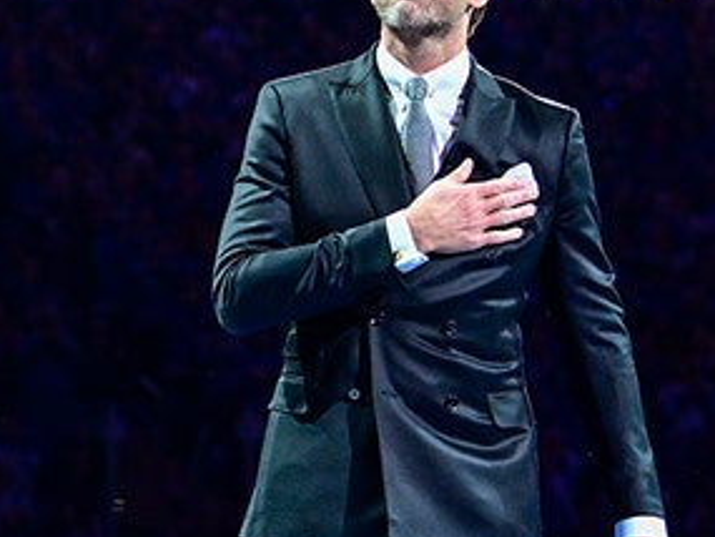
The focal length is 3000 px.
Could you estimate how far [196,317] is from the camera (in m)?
22.5

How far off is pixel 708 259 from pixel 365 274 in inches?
764

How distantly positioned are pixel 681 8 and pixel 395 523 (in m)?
23.0

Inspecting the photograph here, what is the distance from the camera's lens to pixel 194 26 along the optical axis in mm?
26699

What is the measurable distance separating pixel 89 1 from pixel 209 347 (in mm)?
5696

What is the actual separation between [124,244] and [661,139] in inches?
194

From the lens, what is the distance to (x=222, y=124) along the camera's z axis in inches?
987

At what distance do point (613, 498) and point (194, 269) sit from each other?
57.8 feet

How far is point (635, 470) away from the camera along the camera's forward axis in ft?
17.1

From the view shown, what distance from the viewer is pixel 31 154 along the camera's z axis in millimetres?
24871

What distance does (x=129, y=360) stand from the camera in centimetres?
2232

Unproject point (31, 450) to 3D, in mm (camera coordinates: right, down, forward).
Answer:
(-2073, 1157, 18980)

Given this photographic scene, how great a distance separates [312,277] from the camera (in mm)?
4906

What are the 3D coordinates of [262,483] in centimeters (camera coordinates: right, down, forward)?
(-16, 37, 514)

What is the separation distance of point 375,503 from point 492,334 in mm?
393

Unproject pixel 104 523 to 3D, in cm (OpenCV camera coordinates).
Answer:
(-161, 162, 1896)

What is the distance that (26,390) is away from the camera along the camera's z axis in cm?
2181

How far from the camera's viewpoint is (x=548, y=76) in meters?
26.3
